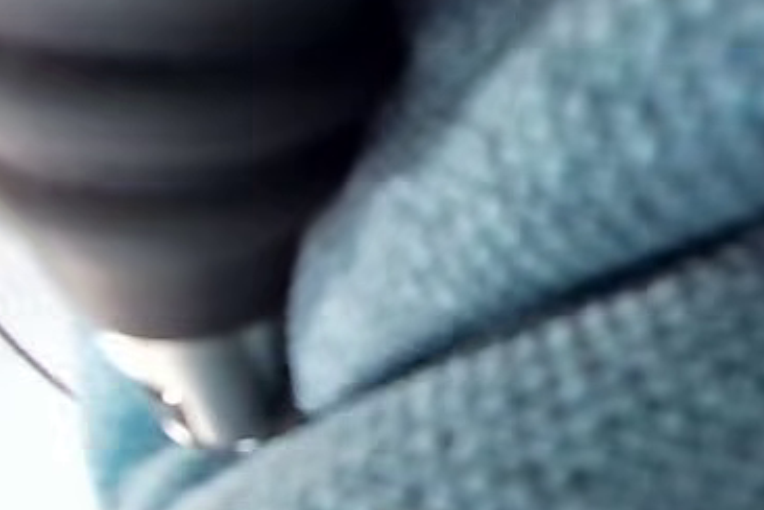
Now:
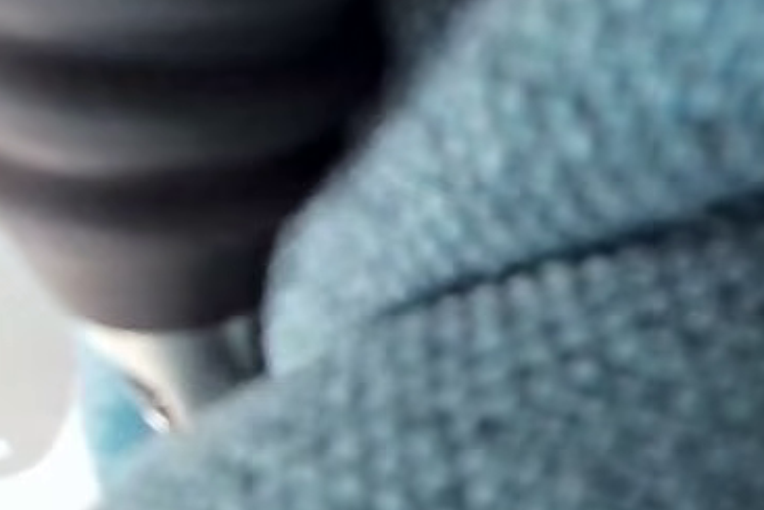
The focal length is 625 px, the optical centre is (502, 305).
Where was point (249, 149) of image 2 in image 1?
on the gripper
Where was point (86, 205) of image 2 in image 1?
on the gripper
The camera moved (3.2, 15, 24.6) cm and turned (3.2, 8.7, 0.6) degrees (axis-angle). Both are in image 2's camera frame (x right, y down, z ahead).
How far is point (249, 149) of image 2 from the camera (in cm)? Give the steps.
Match in image 1: it moves with the camera, so can't triangulate
Depth ≈ 6.4 cm
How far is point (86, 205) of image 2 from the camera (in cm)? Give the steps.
Match in image 1: it moves with the camera, so can't triangulate
Depth ≈ 6.2 cm
